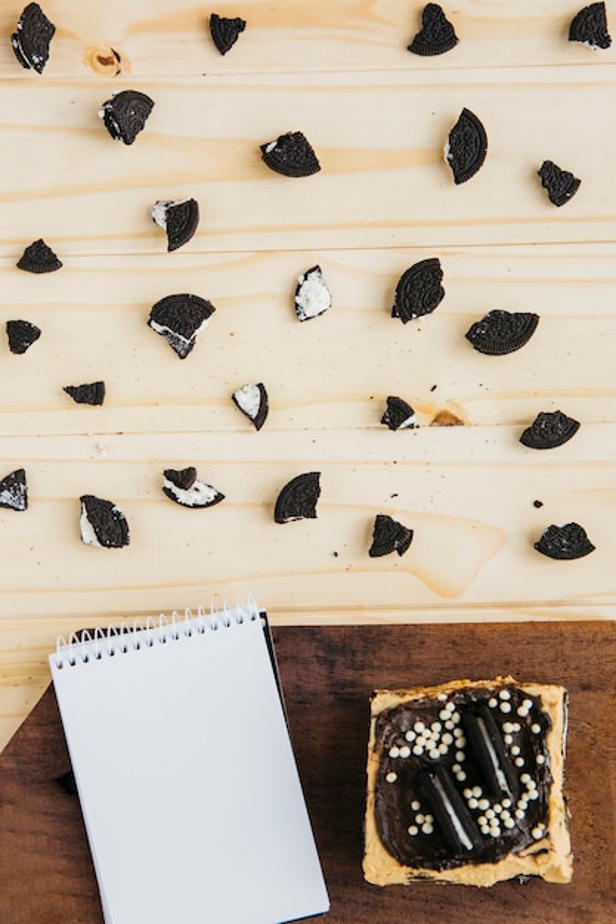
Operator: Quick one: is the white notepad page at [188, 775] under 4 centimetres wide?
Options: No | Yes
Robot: No
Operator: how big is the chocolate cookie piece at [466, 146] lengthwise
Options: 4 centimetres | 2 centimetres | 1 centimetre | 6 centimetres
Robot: 4 centimetres
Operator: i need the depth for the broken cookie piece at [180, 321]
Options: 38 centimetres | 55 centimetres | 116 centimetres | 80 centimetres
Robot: 80 centimetres
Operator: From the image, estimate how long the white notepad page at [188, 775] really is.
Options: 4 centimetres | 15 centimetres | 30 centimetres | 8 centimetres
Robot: 15 centimetres
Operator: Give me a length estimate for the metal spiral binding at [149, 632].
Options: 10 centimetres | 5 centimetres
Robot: 10 centimetres
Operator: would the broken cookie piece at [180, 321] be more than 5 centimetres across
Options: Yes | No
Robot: No
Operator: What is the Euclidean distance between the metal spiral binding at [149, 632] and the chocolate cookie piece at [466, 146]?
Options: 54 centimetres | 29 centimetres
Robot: 29 centimetres
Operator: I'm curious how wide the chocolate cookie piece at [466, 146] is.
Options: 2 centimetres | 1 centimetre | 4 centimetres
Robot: 2 centimetres
